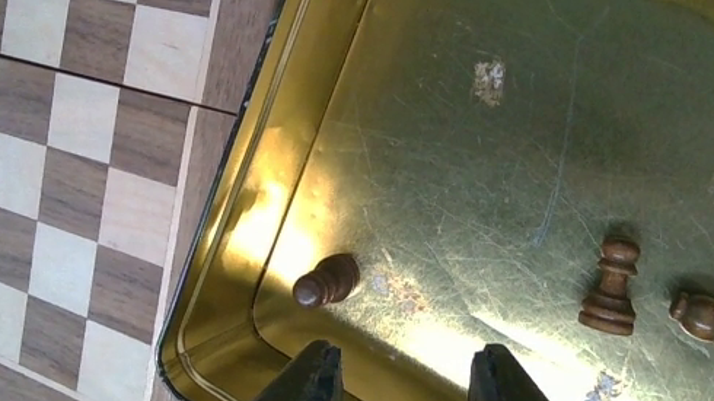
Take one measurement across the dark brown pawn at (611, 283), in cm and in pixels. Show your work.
Actual size ≈ 2.7 cm
Opposite edges: (604, 331), (618, 239)
Size in pixels = sqrt((618 - 604)^2 + (331 - 239)^2) = 93 px
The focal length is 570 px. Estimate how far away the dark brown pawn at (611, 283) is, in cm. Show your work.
Depth = focal length * actual size / size in pixels = 570 * 2.7 / 93 = 16.5 cm
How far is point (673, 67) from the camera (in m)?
0.166
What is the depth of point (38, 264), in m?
0.219
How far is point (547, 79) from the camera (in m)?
0.177
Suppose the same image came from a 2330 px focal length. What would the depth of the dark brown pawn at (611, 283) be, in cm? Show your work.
Depth = focal length * actual size / size in pixels = 2330 * 2.7 / 93 = 67.6 cm
